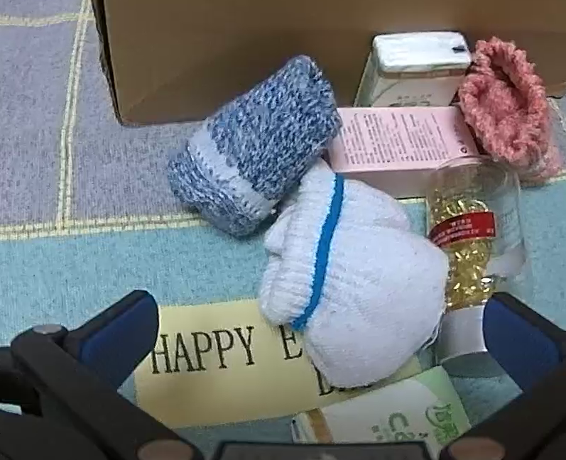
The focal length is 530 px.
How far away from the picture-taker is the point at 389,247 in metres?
0.199

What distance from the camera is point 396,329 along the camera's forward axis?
190 millimetres

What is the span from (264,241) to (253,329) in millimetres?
38

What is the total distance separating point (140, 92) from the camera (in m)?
0.243

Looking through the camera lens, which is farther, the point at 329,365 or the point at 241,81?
the point at 241,81

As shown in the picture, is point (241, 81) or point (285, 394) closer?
point (285, 394)

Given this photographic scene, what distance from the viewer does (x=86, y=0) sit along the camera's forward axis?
12.26 inches

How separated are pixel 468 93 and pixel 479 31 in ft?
0.139

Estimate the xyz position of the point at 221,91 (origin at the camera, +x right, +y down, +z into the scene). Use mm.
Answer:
(-30, -67, 251)

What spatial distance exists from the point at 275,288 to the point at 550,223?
16.8 centimetres

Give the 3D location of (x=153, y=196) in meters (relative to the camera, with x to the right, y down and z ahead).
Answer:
(-0.062, -0.015, 0.248)

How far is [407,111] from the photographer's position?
0.256m

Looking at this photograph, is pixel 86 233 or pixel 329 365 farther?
pixel 86 233

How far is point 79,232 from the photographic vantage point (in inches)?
9.25

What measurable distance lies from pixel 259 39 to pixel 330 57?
3.8 cm

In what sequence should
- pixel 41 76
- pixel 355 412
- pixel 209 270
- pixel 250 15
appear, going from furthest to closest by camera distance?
pixel 41 76, pixel 209 270, pixel 250 15, pixel 355 412

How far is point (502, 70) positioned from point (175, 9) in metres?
0.155

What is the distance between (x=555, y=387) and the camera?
0.075 meters

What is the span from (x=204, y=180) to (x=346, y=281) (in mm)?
68

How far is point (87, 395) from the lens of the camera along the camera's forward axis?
7.7cm

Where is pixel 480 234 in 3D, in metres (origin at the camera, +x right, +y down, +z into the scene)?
(0.080, 0.003, 0.206)

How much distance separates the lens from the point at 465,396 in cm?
21.6

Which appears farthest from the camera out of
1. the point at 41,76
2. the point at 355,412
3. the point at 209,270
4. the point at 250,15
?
the point at 41,76
